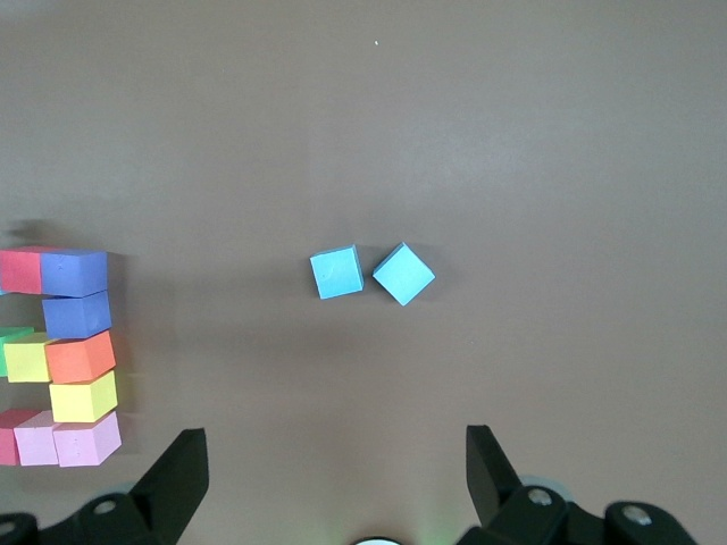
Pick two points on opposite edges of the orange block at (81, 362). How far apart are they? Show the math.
Physical size ~ 6.1 cm
Edge pixels: (77, 341), (85, 380)
Size in pixels = sqrt((85 - 77)**2 + (380 - 341)**2) = 40 px
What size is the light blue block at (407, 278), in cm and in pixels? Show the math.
Physical size ~ 6.4 cm
Edge pixels: (387, 258), (420, 291)
Size in pixels = sqrt((420 - 387)**2 + (291 - 258)**2) = 47 px
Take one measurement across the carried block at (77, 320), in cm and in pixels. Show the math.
Physical size ~ 5.9 cm
Edge pixels: (75, 299), (80, 339)
Size in pixels = sqrt((80 - 75)**2 + (339 - 299)**2) = 40 px
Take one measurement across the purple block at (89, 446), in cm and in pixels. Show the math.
Physical size ~ 6.5 cm
Edge pixels: (84, 423), (93, 464)
Size in pixels = sqrt((93 - 84)**2 + (464 - 423)**2) = 42 px
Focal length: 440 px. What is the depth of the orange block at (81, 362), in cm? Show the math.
Depth = focal length * physical size / size in pixels = 440 * 6.1 / 40 = 67.1 cm
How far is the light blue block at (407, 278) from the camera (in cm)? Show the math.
Depth = focal length * physical size / size in pixels = 440 * 6.4 / 47 = 59.9 cm
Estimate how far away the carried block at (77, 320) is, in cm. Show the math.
Depth = focal length * physical size / size in pixels = 440 * 5.9 / 40 = 64.9 cm
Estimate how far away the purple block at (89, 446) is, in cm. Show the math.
Depth = focal length * physical size / size in pixels = 440 * 6.5 / 42 = 68.1 cm
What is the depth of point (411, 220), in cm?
63.9
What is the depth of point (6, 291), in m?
0.63
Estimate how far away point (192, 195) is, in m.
0.65
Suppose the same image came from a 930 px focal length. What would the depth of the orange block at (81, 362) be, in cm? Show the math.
Depth = focal length * physical size / size in pixels = 930 * 6.1 / 40 = 141.8 cm
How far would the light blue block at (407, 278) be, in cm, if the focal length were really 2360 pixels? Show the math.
Depth = focal length * physical size / size in pixels = 2360 * 6.4 / 47 = 321.4 cm
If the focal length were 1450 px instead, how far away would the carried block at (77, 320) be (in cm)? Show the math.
Depth = focal length * physical size / size in pixels = 1450 * 5.9 / 40 = 213.9 cm
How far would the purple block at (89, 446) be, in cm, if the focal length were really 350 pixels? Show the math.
Depth = focal length * physical size / size in pixels = 350 * 6.5 / 42 = 54.2 cm
